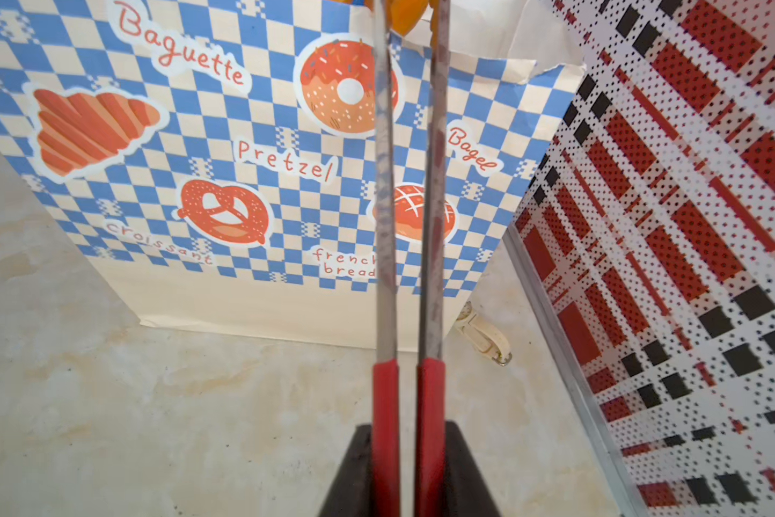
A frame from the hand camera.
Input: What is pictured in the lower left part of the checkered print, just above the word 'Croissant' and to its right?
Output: A pretzel
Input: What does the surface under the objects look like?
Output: It is a smooth, beige surface with a marble-like pattern.
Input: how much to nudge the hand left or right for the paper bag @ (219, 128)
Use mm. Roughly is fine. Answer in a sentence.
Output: That's 87 millimeters left.
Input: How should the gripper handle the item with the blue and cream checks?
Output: Pinch it gently by its top edge, since it looks like thin paper that could crumple or tear.
